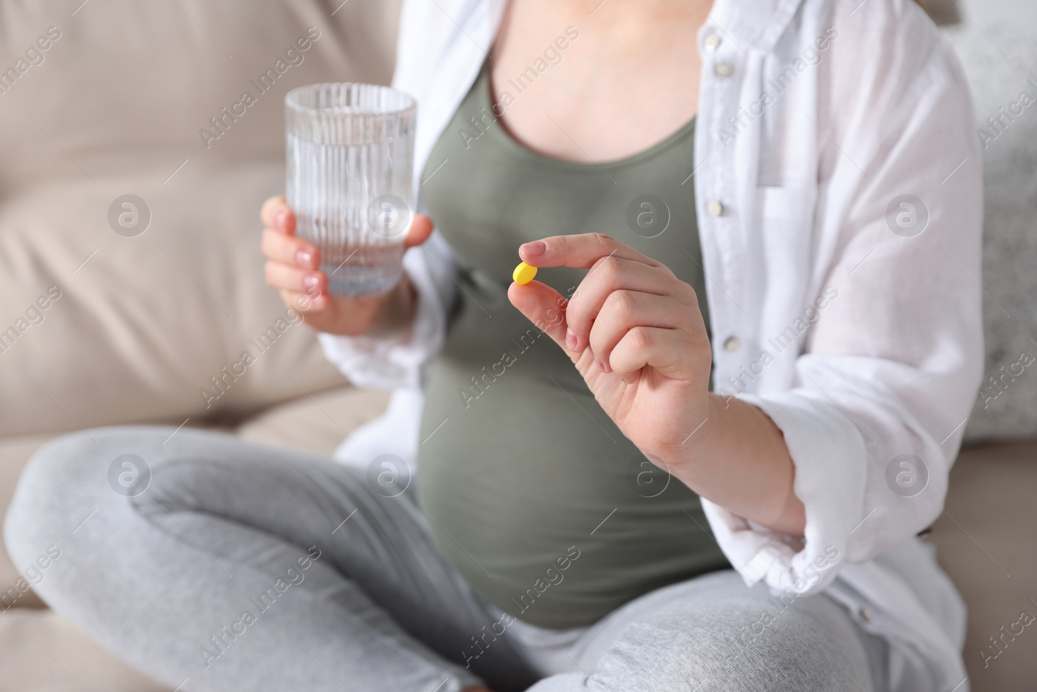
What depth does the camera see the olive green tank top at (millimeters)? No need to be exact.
1135 mm

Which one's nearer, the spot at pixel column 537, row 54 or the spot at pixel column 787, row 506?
the spot at pixel column 787, row 506

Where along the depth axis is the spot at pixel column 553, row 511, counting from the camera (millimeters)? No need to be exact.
1114 mm

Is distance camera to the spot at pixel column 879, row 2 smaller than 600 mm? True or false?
false

